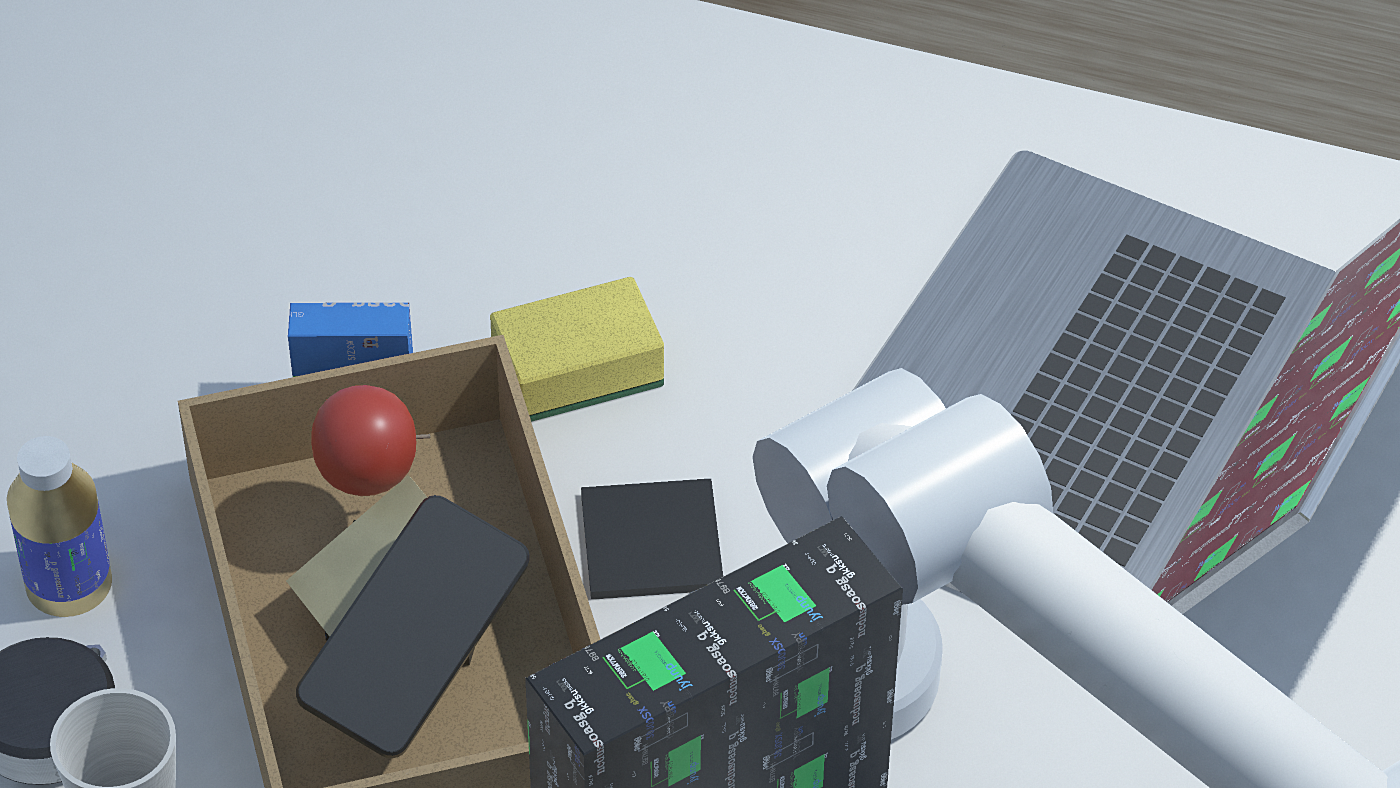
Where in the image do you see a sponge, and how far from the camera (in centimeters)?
(582,347), 234.8 centimeters

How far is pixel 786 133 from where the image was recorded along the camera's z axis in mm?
2521

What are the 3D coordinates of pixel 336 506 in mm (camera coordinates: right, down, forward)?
(-221, 68, 2315)

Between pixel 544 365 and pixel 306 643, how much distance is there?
0.232 meters

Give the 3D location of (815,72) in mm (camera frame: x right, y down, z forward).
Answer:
(78, -216, 2558)

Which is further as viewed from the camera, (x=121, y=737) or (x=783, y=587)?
(x=121, y=737)

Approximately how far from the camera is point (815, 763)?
1998mm

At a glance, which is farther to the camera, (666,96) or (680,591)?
(666,96)

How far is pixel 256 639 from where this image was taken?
7.385 ft

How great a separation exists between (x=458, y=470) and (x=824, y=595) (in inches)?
18.37

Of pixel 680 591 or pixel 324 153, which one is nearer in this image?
pixel 680 591

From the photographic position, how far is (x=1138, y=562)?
2.281 m

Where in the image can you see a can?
(41, 700)

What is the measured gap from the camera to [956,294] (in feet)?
7.926

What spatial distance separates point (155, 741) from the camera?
6.967 ft

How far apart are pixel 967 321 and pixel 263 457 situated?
450mm

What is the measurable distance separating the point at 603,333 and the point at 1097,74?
150.0cm

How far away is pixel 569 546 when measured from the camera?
2.206 meters

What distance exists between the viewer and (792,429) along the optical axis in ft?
6.779
